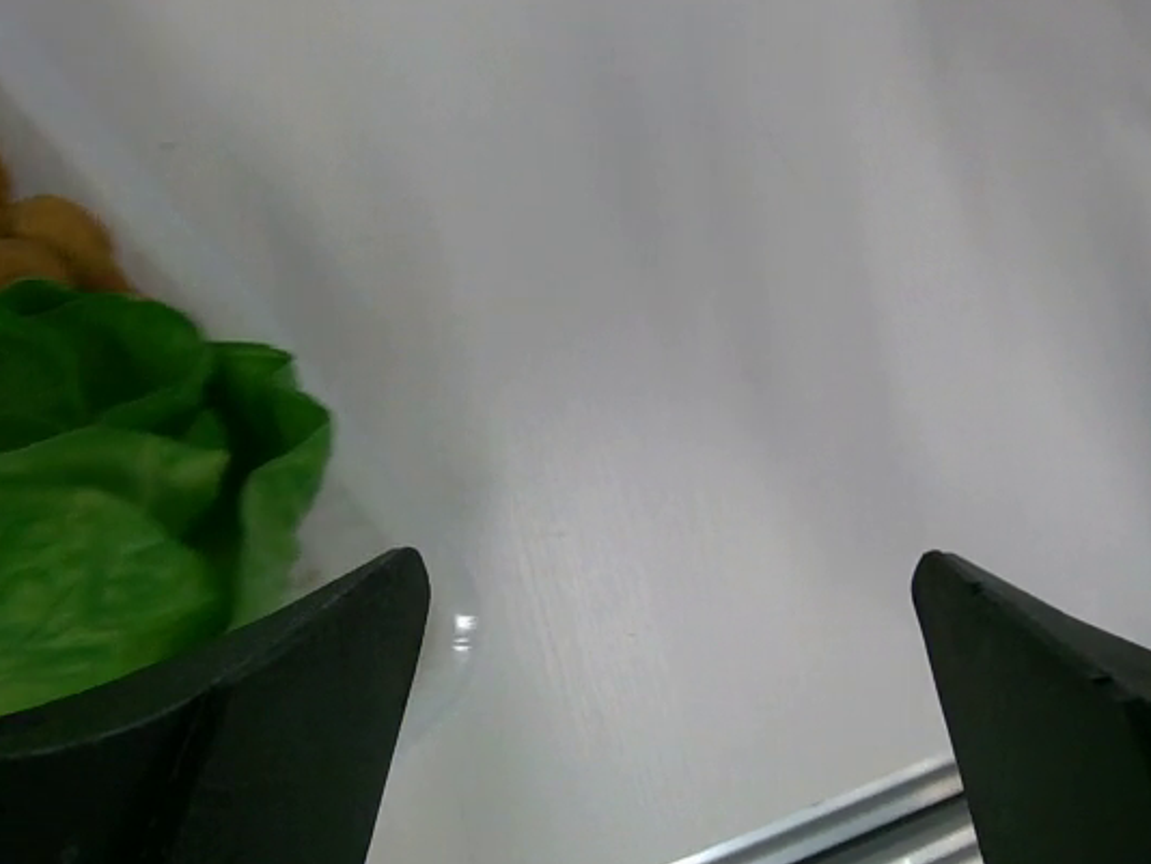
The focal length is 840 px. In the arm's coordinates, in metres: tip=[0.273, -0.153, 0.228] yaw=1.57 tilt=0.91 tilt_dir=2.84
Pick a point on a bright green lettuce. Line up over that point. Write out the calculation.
Bright green lettuce: pixel (162, 451)
Where the gripper would land: (494, 501)
Error right in the image ≈ -0.090 m
Error up in the image ≈ 0.020 m
Image right, in the arm's axes = (cos(yaw), sin(yaw)) = (cos(1.57), sin(1.57)) = (0.001, 1.000)
Image up, in the arm's axes = (-sin(yaw), cos(yaw)) = (-1.000, 0.001)
Move = error right · image right + error up · image up = -0.090 · (0.001, 1.000) + 0.020 · (-1.000, 0.001) = (-0.020, -0.090) m
New position = tip + move = (0.273, -0.153) + (-0.020, -0.090) = (0.253, -0.243) m
Length of the move = √((-0.020)² + (-0.090)²) = 0.092 m
Lined up to begin with (within 0.02 m)? 0.092 ≥ 0.02, so no
